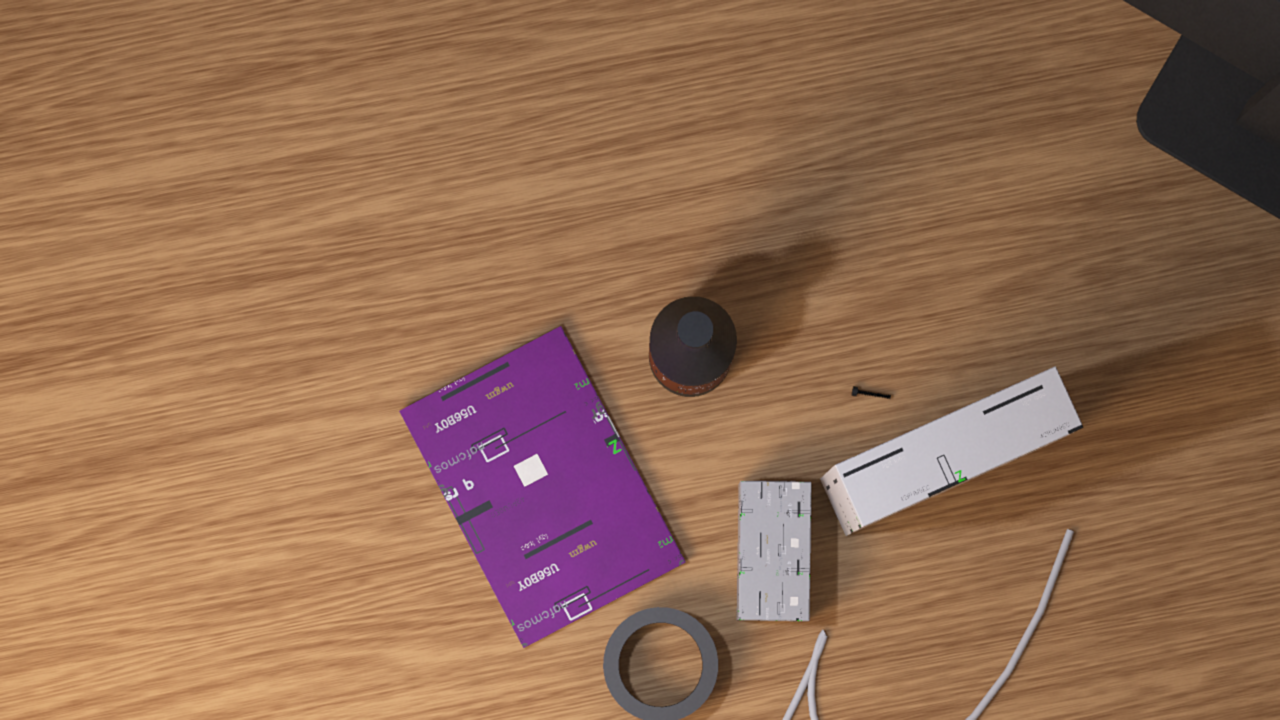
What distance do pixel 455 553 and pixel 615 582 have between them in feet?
0.489

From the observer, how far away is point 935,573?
11.991 ft

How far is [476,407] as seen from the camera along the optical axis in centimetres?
364.7

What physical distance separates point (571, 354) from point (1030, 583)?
46.7 cm

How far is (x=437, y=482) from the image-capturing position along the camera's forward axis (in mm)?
3642

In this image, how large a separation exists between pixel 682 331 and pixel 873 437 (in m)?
0.357

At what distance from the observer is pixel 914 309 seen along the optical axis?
367.2 cm

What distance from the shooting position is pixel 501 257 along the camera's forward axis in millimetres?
3675

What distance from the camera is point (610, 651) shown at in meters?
3.601

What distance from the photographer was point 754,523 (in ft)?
11.765

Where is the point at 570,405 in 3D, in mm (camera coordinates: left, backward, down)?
(63, -3648, 41)

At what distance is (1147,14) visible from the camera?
3.585 metres

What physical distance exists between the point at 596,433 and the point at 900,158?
37.7 cm

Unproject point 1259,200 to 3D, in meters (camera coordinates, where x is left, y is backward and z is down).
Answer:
(-0.566, -3.670, -0.146)
